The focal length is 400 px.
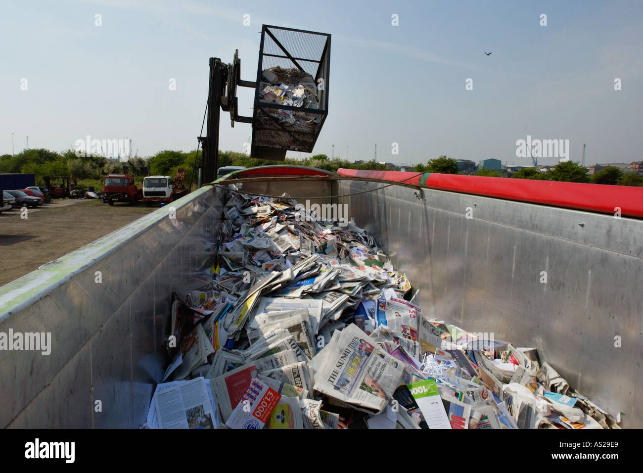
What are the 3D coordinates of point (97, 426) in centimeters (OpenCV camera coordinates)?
(-84, 72, 150)

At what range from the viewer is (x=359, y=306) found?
3.84 metres

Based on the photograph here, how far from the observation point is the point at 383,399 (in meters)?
2.29

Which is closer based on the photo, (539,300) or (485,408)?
(485,408)

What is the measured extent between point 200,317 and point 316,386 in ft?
3.98

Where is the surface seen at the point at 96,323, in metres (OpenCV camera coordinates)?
(-0.85, 0.33, 1.50)

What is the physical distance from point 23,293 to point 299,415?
56.3 inches

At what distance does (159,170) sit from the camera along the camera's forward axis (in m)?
48.1

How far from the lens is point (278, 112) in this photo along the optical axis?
614cm

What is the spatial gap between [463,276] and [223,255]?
298 cm

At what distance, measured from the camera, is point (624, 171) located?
2717 cm

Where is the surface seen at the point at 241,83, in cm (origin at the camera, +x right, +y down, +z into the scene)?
(-130, -250, 646)

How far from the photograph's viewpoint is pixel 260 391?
2.14 meters

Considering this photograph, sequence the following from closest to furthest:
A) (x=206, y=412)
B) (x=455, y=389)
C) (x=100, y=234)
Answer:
(x=206, y=412)
(x=455, y=389)
(x=100, y=234)

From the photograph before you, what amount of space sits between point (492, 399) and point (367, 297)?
1.55 meters

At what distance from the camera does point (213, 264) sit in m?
5.16

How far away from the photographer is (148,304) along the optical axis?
7.36 feet

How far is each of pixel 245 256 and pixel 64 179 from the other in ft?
122

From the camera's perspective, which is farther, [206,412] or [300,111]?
[300,111]

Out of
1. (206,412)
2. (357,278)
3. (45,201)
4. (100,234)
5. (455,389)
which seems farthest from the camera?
(45,201)

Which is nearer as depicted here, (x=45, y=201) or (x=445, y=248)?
(x=445, y=248)

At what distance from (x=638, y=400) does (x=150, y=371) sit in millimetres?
2716

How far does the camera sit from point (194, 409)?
211 centimetres
